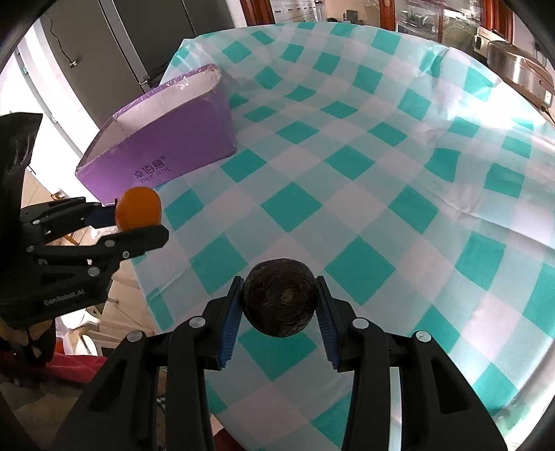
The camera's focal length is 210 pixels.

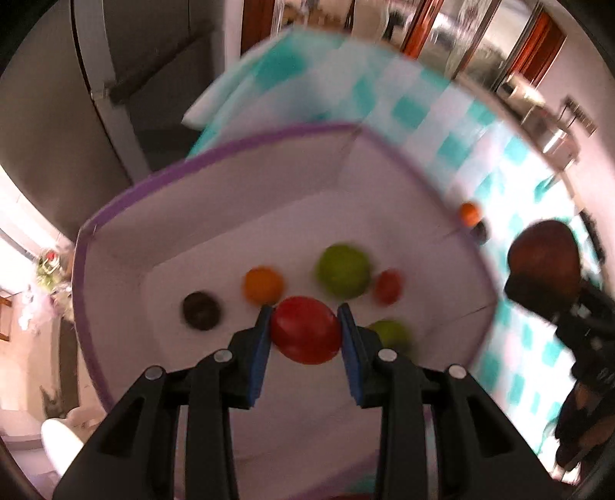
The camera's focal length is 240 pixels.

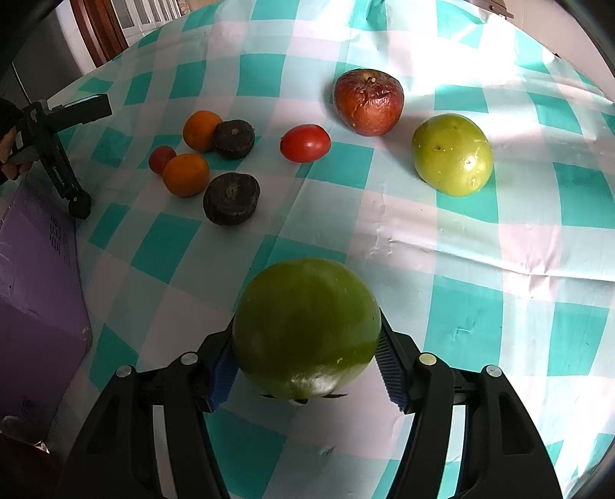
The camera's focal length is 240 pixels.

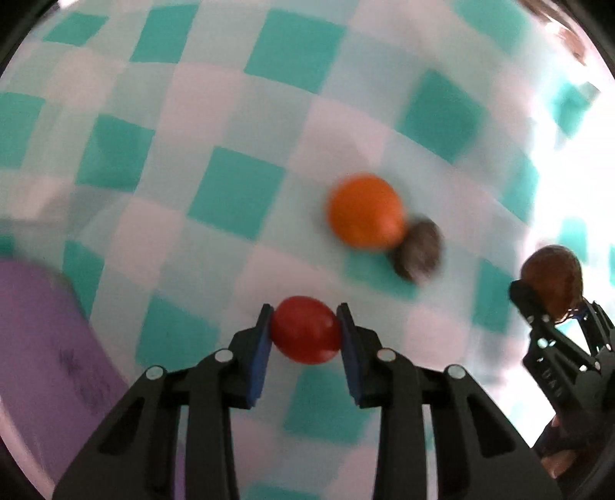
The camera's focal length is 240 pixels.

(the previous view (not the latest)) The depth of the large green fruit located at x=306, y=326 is 7 cm.
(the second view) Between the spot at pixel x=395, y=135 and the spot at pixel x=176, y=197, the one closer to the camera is the spot at pixel x=176, y=197.
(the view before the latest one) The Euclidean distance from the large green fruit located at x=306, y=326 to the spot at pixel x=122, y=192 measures 28 cm.
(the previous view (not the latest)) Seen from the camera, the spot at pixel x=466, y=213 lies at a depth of 15 cm.
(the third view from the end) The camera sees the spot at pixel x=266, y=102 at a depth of 19 cm.
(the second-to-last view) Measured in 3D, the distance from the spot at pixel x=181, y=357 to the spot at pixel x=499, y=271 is 18 cm.
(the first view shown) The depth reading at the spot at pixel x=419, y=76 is 26 cm.
